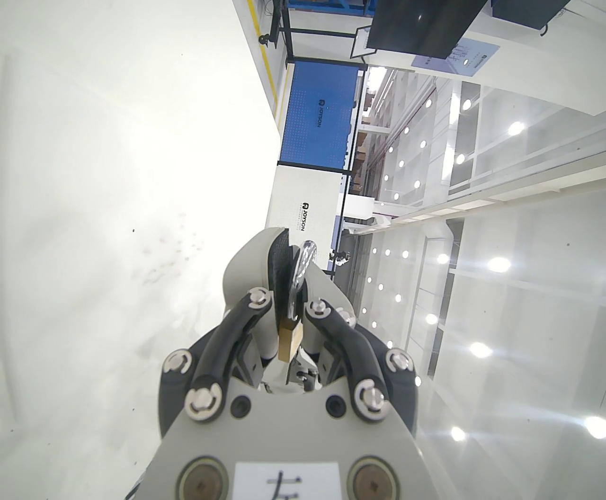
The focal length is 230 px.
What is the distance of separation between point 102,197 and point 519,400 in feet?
16.536

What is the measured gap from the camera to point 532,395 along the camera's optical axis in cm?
288.4

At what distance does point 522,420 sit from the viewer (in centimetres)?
291.8

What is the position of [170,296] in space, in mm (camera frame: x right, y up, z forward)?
(-141, -52, 253)

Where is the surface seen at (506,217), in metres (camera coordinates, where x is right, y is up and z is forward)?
(3.658, 0.568, 3.711)

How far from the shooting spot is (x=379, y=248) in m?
6.958

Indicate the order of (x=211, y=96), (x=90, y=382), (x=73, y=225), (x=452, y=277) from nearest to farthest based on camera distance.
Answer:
1. (x=73, y=225)
2. (x=90, y=382)
3. (x=211, y=96)
4. (x=452, y=277)

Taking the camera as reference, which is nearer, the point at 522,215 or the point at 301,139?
the point at 301,139

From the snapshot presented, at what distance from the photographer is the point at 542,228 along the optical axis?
319.1 centimetres

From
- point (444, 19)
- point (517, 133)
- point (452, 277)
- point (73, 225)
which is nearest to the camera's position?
point (73, 225)

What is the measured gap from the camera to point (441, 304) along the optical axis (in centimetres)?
475.8

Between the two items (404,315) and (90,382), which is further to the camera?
(404,315)

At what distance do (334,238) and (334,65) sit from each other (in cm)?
235.0

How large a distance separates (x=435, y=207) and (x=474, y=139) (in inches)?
55.90

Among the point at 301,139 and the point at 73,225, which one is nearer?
the point at 73,225

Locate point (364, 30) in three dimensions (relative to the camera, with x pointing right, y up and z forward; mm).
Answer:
(687, 2171, 2102)

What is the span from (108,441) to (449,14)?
2815mm

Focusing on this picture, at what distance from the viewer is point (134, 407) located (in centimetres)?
22.7

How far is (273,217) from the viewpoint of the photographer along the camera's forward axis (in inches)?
125.15

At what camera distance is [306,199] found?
3.095 m

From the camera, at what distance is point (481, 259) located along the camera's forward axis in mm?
4033

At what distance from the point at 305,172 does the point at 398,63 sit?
5.782ft

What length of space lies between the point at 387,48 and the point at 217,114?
105.08 inches
